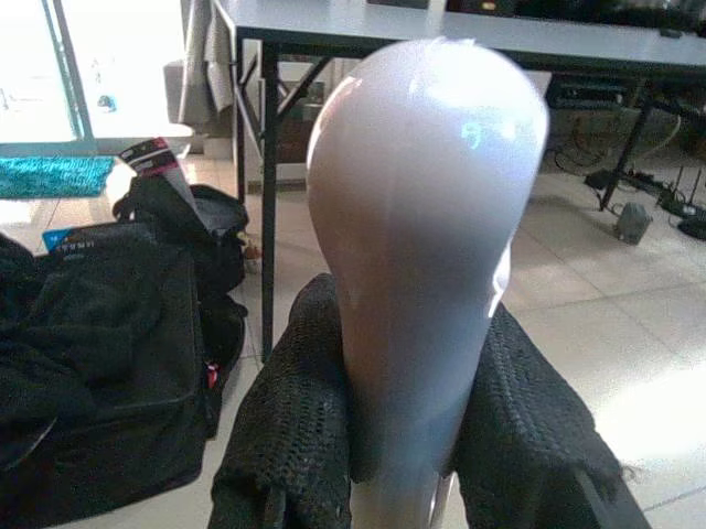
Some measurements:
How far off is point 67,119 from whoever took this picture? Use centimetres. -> 166.3 centimetres.
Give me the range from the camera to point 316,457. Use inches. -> 2.1 inches.
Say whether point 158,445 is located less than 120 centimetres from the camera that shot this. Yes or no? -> Yes.
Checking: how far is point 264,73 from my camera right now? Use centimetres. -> 67.4 centimetres.
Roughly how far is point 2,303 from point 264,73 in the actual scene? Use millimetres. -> 490 millimetres.
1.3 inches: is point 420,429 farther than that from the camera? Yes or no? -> Yes.
